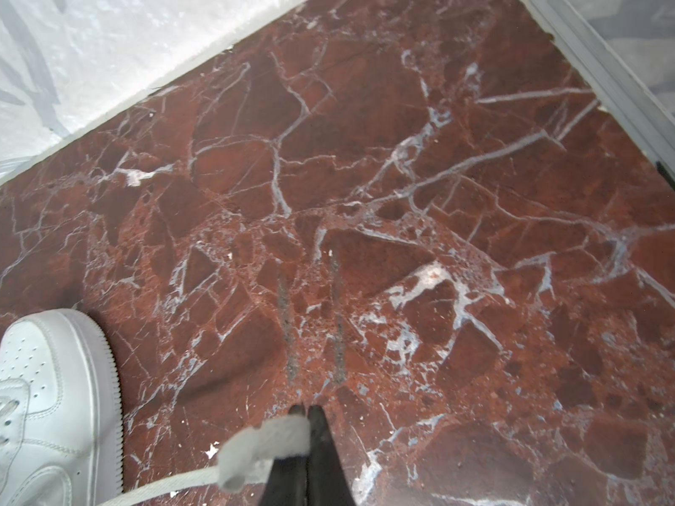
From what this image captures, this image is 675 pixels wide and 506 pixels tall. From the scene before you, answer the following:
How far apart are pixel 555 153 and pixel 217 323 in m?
0.33

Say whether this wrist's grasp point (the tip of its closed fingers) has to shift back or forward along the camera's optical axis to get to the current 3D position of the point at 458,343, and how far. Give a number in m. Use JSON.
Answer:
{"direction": "forward", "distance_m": 0.142}

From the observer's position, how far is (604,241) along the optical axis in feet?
0.78

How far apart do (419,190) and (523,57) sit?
0.478 ft

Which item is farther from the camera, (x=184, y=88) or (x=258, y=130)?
(x=184, y=88)

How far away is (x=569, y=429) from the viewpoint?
215 millimetres

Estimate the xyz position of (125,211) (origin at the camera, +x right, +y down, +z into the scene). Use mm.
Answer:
(-252, -46, 310)

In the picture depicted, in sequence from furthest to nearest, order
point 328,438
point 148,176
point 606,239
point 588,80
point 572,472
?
point 148,176 > point 588,80 > point 606,239 > point 572,472 > point 328,438

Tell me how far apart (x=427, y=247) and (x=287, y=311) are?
0.13 metres

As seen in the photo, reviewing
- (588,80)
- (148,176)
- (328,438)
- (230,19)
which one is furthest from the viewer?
(230,19)

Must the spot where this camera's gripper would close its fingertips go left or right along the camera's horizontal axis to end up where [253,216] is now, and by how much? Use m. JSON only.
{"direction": "left", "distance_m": 0.075}

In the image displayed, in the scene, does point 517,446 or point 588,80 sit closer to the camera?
point 517,446

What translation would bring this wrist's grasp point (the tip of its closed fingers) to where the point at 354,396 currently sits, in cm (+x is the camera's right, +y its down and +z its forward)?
(2.5, 5.8, 14.3)

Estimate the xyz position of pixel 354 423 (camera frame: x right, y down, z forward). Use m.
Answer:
(0.012, 0.128, 0.231)

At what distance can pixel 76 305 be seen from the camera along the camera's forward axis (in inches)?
11.54

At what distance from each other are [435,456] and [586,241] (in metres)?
0.19

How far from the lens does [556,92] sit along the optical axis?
0.27m

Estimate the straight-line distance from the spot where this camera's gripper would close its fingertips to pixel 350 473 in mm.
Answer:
172

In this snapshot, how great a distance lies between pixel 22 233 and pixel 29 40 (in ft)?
0.72

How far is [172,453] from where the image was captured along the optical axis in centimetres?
24.4

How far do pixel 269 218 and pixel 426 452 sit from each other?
0.740 ft

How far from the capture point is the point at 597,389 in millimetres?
218

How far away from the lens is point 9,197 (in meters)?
0.35

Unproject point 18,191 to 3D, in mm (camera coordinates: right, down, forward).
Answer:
(-446, -82, 345)

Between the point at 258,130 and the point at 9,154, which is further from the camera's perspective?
the point at 9,154

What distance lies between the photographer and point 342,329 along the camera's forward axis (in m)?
0.25

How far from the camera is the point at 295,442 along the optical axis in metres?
0.07
